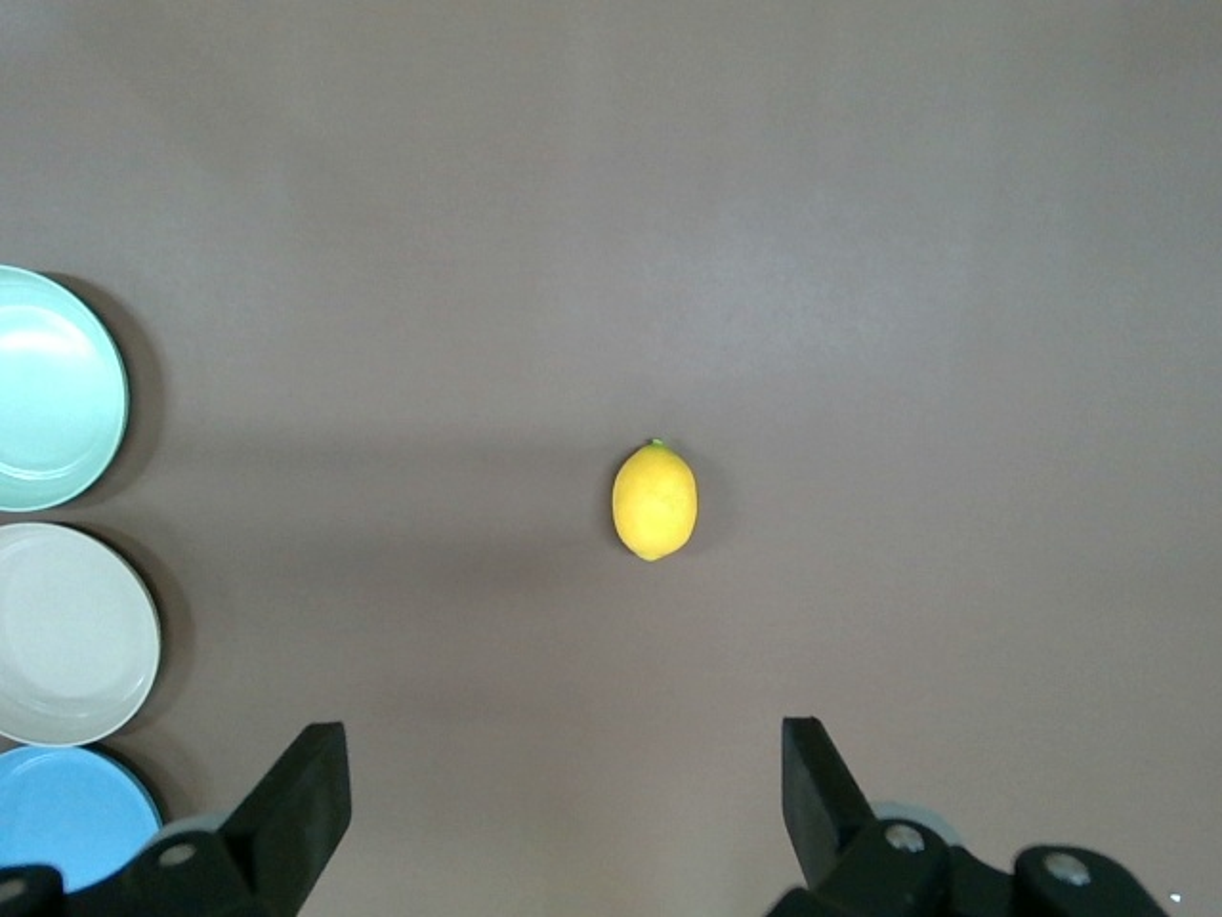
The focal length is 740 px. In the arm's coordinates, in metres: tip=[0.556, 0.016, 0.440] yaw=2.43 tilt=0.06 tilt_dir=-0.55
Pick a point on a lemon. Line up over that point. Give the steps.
Lemon: pixel (655, 482)
Spot straight below the gripper: (630, 472)
Gap right in the picture ≈ 0.019 m
Gap up in the picture ≈ -0.006 m
Picture right, in the arm's axes = (cos(yaw), sin(yaw)) = (cos(2.43), sin(2.43)) = (-0.757, 0.653)
Picture up, in the arm's axes = (-sin(yaw), cos(yaw)) = (-0.653, -0.757)
Move = gap right * picture right + gap up * picture up = 0.019 * (-0.757, 0.653) + (-0.006) * (-0.653, -0.757) = (-0.010, 0.017) m
Target = tip + move = (0.556, 0.016) + (-0.010, 0.017) = (0.546, 0.033) m
Length of the move = sqrt((-0.010)^2 + 0.017^2) = 0.01972 m
Lined up to begin with (within 0.02 m)? 0.01972 < 0.02, so yes
